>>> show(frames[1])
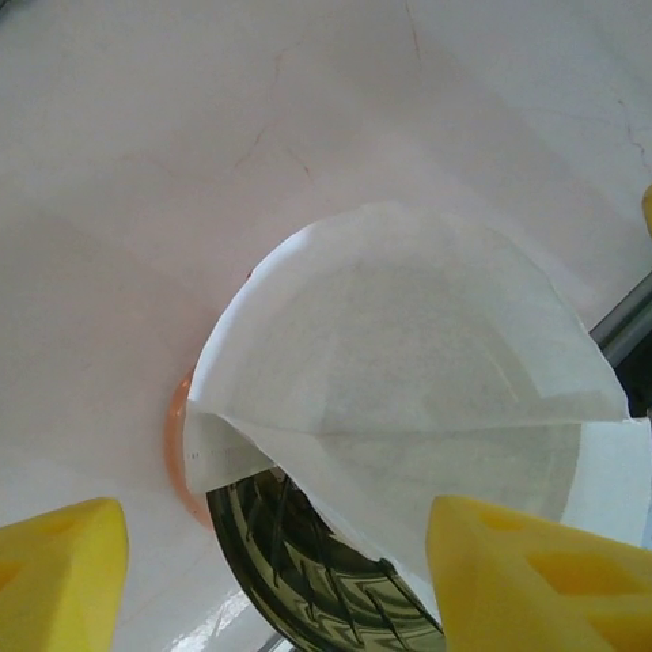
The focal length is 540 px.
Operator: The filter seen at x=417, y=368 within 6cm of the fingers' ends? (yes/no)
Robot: No.
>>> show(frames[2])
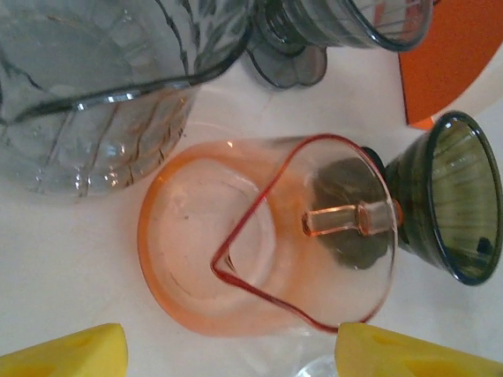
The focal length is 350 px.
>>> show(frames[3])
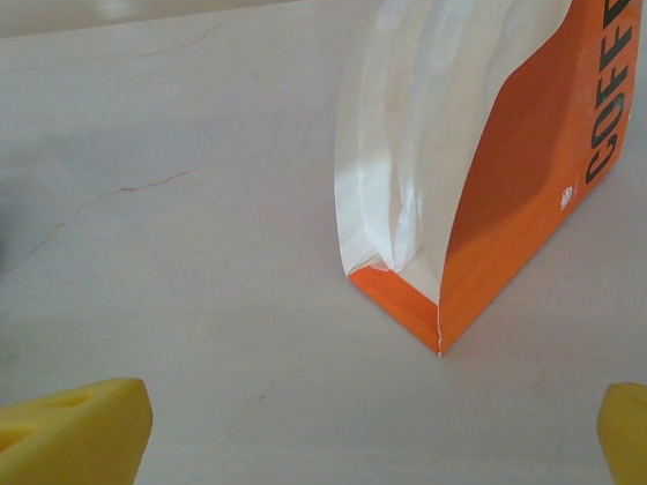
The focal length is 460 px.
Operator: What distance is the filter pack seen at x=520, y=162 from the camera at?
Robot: 14.6cm.
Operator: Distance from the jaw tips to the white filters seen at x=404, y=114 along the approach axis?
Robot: 8.6cm.
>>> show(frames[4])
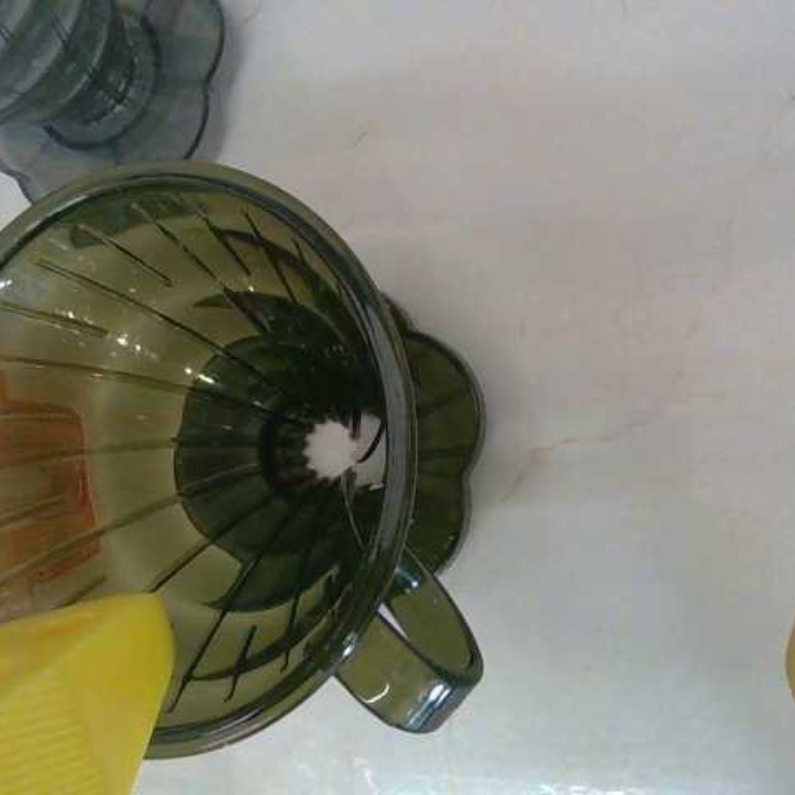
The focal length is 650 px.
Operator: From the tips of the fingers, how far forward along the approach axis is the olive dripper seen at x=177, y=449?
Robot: 7.1cm.
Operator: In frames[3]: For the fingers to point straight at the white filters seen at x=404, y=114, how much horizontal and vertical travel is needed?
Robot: 1.0cm right / 4.2cm up.
